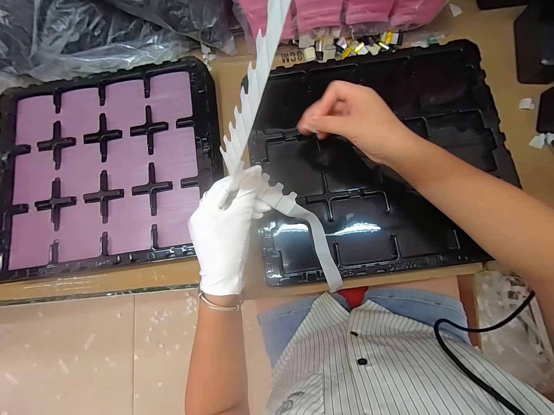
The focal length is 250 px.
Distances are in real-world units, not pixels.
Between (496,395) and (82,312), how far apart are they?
4.783 feet

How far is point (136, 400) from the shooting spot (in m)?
1.068

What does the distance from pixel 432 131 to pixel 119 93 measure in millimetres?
521

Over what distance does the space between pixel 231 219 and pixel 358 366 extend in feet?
0.802

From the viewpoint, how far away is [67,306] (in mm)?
1128

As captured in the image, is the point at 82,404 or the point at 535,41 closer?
the point at 535,41

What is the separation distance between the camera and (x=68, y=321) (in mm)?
1136

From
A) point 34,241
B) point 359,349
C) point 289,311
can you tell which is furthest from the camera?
point 289,311

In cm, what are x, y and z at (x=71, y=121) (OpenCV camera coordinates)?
(-35.8, -14.9, 42.8)

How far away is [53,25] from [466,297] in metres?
1.010

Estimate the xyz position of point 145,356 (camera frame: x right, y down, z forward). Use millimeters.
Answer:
(-587, 670, 1101)

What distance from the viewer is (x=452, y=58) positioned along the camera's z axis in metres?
0.384

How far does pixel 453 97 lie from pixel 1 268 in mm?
750

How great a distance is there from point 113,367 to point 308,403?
4.090 feet

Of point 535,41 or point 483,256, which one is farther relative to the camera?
point 535,41

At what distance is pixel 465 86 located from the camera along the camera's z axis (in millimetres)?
378

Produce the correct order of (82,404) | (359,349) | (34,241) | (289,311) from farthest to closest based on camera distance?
(82,404), (289,311), (34,241), (359,349)

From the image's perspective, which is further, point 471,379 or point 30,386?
point 30,386

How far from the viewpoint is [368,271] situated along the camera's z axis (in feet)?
1.112

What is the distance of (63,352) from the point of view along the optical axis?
1.119 m

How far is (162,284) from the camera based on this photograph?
16.91 inches

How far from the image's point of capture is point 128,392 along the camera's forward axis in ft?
3.525

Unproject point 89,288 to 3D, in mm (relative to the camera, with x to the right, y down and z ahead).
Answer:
(-331, 143, 434)
